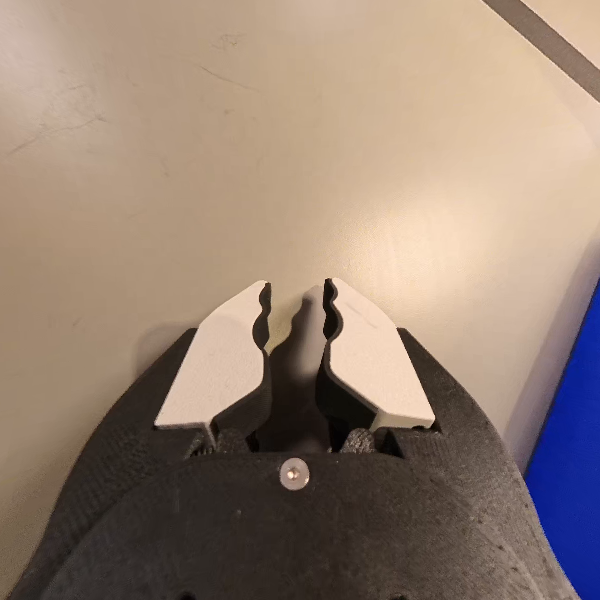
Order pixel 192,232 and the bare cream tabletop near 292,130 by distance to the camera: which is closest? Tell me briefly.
Pixel 192,232 sits closer.
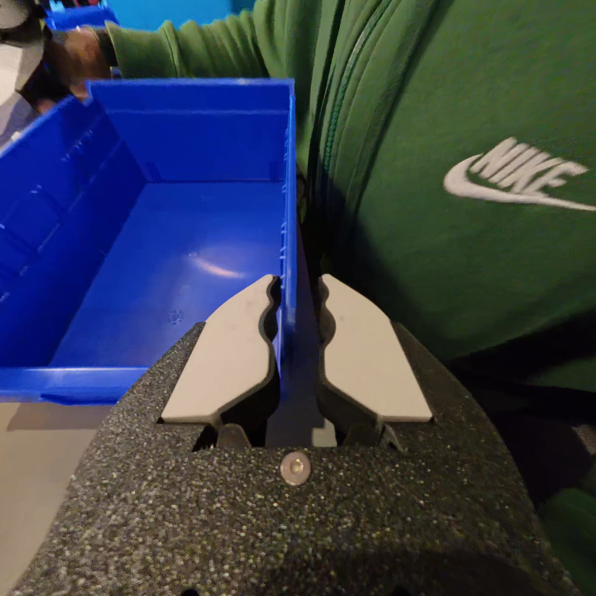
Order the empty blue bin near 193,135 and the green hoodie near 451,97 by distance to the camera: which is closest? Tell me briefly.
The green hoodie sits closer.
